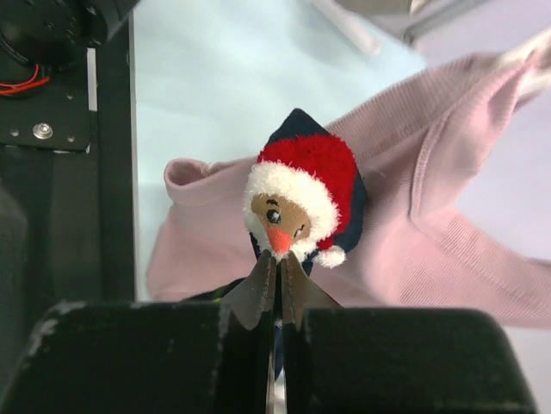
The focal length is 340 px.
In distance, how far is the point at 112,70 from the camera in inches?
13.68

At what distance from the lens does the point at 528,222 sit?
66.6cm

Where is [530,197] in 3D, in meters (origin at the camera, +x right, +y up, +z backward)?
(0.537, -0.054, -0.664)

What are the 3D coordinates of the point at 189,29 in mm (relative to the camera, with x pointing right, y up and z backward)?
(-95, 174, -421)

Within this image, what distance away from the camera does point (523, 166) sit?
67.4cm

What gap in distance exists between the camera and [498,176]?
2.321 ft

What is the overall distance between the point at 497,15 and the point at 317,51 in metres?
0.43

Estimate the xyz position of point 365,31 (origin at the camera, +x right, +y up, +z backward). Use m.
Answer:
(0.182, 0.265, -0.641)

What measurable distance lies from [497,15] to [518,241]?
0.47m

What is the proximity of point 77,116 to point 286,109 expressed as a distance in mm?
284

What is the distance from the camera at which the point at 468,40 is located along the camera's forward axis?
740 mm

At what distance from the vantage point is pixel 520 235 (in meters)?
0.68

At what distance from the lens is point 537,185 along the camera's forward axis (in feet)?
2.15

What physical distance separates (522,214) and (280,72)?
1.927ft

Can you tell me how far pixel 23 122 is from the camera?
0.28 m

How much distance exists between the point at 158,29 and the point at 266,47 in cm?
16.1

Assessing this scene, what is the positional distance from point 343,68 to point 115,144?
0.42 metres

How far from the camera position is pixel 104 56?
1.129 feet
